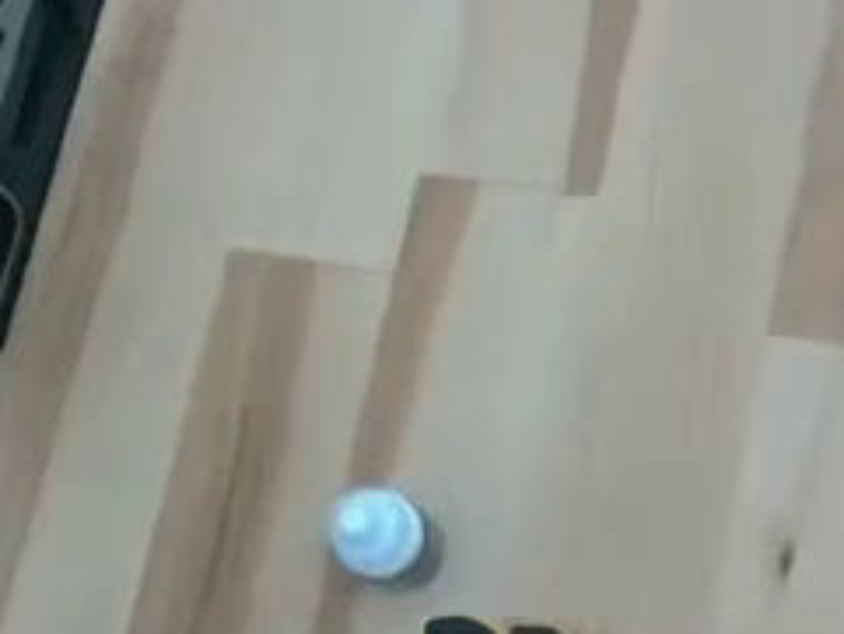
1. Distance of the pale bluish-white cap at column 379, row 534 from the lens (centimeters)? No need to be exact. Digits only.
22
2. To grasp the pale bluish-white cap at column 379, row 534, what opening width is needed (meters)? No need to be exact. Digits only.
0.02
